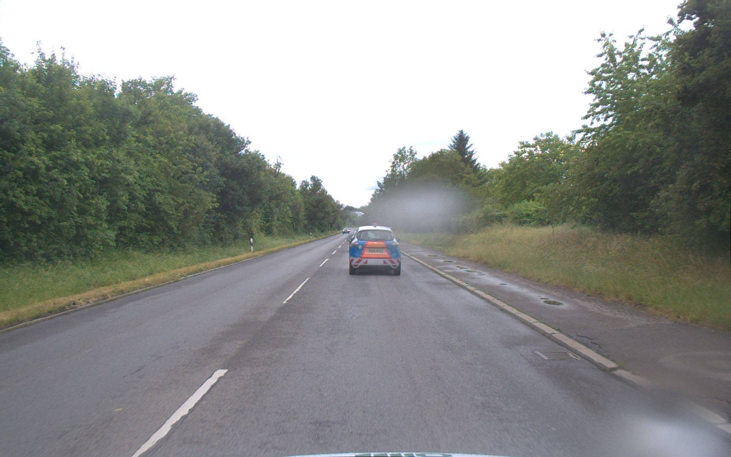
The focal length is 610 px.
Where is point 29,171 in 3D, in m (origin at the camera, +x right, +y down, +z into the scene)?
(-10.51, -1.56, 18.89)

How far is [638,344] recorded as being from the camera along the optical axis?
7.77 meters

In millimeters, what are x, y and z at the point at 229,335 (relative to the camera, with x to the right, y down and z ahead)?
(-2043, 1523, 8861)

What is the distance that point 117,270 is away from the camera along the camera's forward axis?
897 inches

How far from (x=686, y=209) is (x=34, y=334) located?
42.2 feet

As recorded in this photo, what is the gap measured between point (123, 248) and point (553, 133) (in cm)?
3625

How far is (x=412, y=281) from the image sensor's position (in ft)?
58.9

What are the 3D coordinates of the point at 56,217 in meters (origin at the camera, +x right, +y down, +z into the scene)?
(-10.39, -0.24, 20.30)

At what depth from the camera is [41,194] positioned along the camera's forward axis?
19661mm

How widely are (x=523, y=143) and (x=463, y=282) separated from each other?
38278 mm

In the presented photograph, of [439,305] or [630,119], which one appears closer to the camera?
[439,305]

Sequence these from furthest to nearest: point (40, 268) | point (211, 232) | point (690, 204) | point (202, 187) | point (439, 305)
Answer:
point (211, 232)
point (202, 187)
point (40, 268)
point (690, 204)
point (439, 305)

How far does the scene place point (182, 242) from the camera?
110 feet

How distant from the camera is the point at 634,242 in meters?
19.1

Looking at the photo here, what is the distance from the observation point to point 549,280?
15415 mm

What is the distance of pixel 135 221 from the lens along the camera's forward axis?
28.2m

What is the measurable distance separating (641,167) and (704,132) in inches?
267

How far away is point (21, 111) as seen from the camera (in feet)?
62.8

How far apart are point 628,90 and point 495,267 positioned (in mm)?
7060

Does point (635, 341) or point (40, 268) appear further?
point (40, 268)

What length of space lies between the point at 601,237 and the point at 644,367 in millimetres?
16821

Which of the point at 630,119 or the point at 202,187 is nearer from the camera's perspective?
the point at 630,119

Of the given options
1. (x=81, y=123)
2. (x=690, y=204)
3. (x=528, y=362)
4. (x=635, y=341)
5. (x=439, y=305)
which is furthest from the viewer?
(x=81, y=123)
